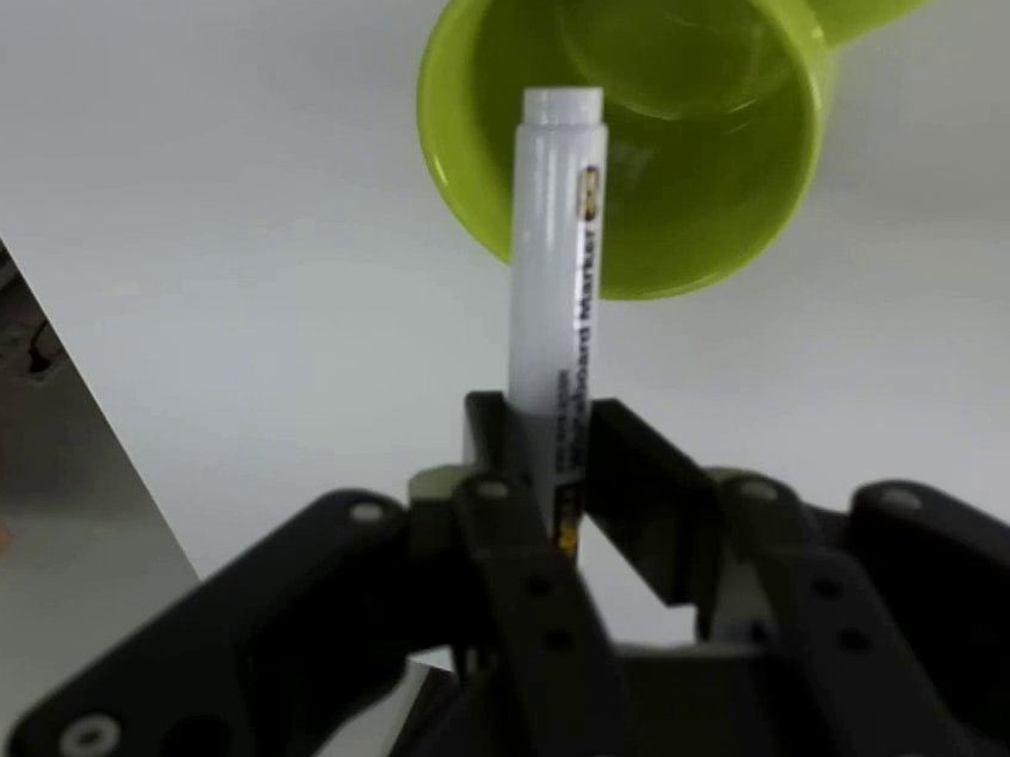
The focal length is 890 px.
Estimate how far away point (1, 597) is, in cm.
103.6
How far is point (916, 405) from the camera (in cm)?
30.7
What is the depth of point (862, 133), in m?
0.259
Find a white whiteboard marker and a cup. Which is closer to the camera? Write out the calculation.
White whiteboard marker: pixel (555, 271), depth: about 15.1 cm
Cup: pixel (693, 189), depth: about 23.0 cm
Depths: 15.1 < 23.0
Closer: white whiteboard marker
